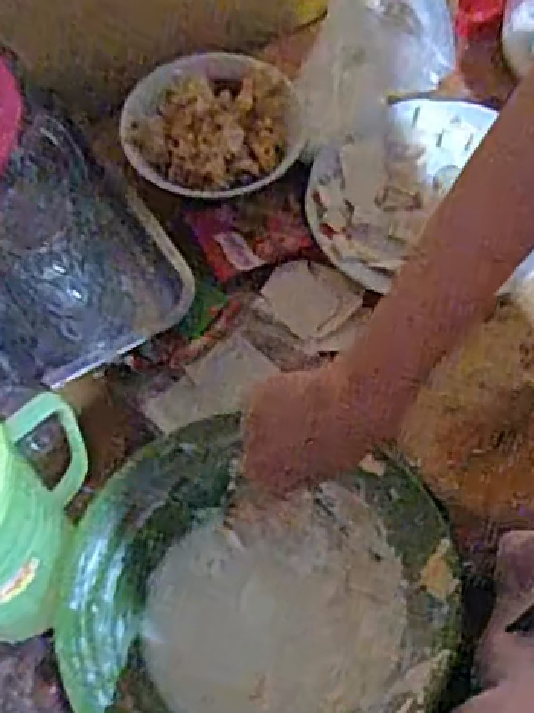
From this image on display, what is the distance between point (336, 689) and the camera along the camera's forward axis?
562 millimetres

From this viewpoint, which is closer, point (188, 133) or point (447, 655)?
point (447, 655)

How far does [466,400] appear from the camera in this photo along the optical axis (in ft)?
2.130

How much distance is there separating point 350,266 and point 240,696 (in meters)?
0.347

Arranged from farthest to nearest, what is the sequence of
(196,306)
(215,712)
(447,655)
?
(196,306)
(215,712)
(447,655)

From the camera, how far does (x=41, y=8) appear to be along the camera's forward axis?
0.884 meters

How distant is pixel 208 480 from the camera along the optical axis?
60.2 centimetres

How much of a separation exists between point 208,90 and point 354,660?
491 mm

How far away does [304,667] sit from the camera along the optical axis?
22.45 inches

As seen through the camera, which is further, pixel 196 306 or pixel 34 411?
pixel 196 306

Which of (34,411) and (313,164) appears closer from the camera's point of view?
(34,411)

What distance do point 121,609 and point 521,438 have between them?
1.045 feet

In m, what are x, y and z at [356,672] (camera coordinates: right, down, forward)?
(0.061, 0.217, 0.565)

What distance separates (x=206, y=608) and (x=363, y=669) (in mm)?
116

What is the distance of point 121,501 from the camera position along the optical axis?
1.852ft

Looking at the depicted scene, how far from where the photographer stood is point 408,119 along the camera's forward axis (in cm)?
76.5

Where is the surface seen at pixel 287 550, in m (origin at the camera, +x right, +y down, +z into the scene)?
(0.015, 0.139, 0.597)

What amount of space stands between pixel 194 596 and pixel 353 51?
0.488 m

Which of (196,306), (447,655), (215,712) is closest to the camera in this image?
(447,655)

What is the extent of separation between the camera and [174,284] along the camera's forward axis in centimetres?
70.5

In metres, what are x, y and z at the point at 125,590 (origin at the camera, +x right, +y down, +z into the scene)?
(-0.096, 0.162, 0.581)

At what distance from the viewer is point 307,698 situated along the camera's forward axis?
561mm

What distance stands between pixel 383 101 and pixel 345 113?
0.037 metres
